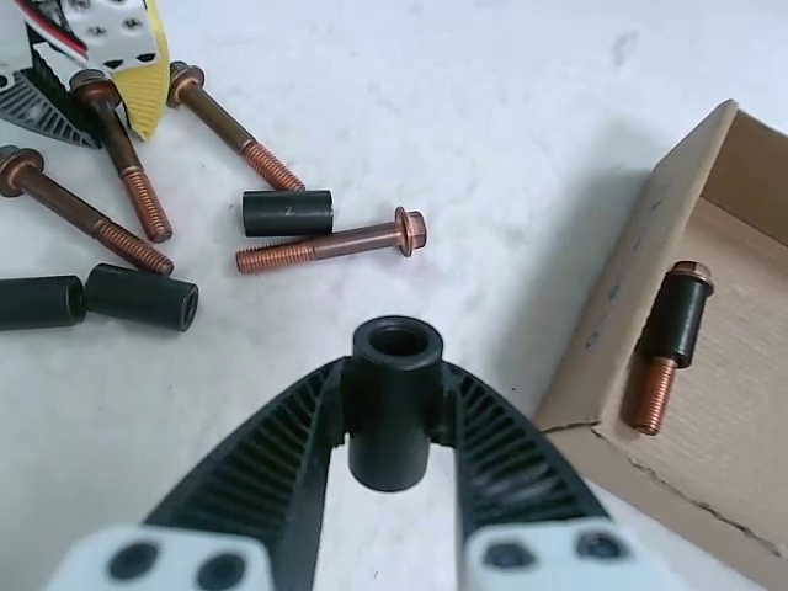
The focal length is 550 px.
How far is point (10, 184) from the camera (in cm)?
19.5
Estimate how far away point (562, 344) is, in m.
0.22
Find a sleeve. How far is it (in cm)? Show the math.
Pixel: (394, 425)
Edge pixels: (394, 315), (394, 491)
Span in the image = 491 - 315 = 176 px
Real span: about 4.2 cm
Distance = focal length * real span / span in the image = 550 * 4.2 / 176 = 13.1 cm
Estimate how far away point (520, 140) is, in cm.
25.2
